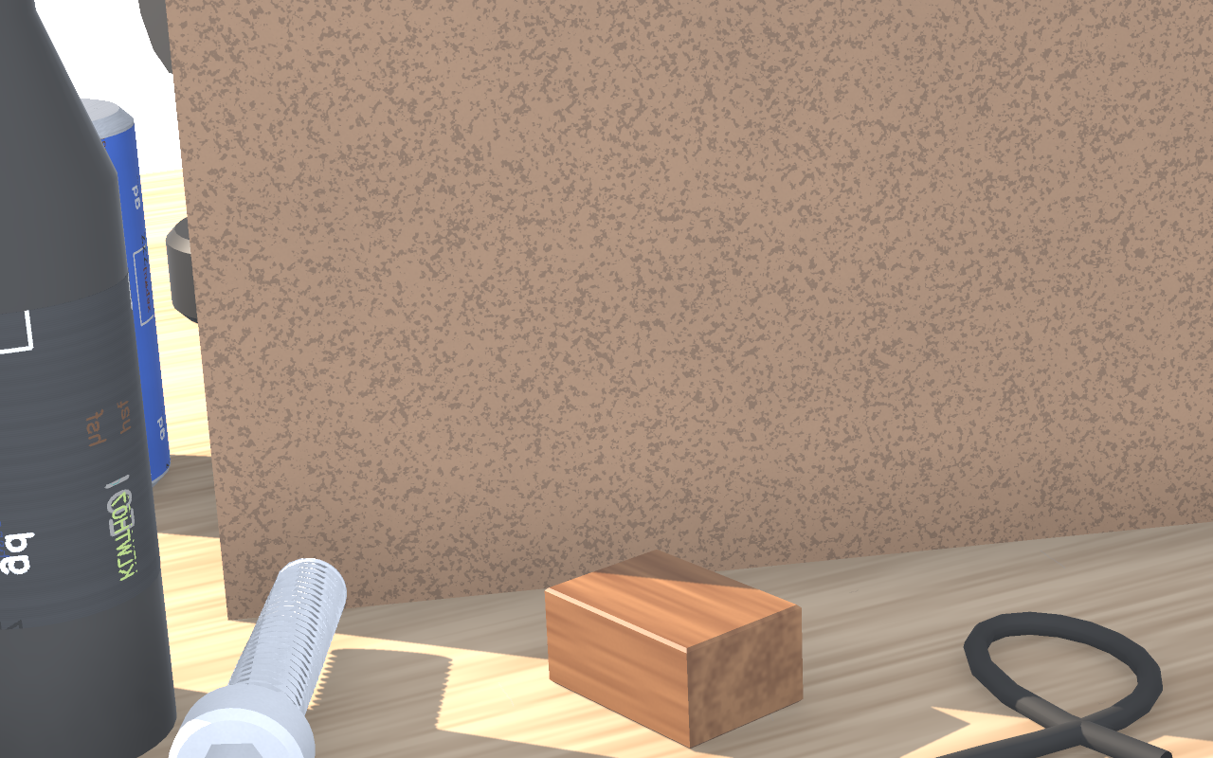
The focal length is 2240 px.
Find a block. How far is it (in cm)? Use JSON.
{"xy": [675, 646], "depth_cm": 52.6}
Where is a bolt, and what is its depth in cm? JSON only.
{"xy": [271, 674], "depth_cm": 52.4}
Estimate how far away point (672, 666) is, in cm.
52.8
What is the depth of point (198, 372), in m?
0.845
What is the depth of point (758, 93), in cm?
59.8
